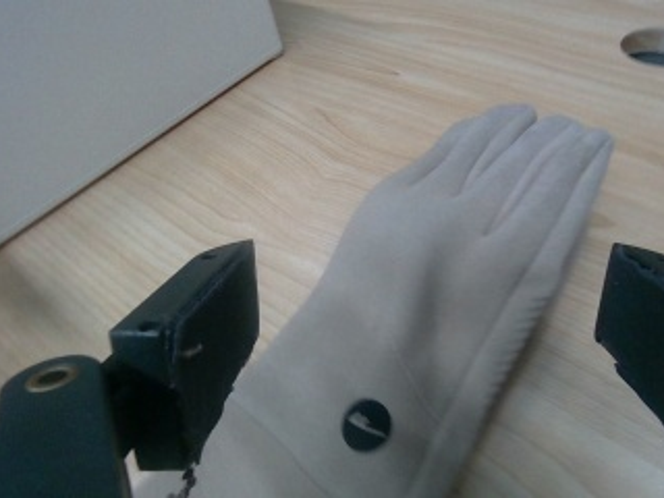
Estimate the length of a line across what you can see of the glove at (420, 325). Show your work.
True size ≈ 7.7 cm
Edges: (325, 276), (509, 372)
Size in pixels = √((509 − 325)² + (372 − 276)²) = 208 px
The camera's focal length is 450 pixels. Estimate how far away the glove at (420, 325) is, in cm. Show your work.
Distance = focal length × true size ÷ size in pixels = 450 × 7.7 ÷ 208 = 16.7 cm
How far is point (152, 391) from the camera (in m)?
0.067
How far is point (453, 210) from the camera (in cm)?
17.4
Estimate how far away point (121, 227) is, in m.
0.247
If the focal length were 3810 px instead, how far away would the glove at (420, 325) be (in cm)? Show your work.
Distance = focal length × true size ÷ size in pixels = 3810 × 7.7 ÷ 208 = 141.0 cm
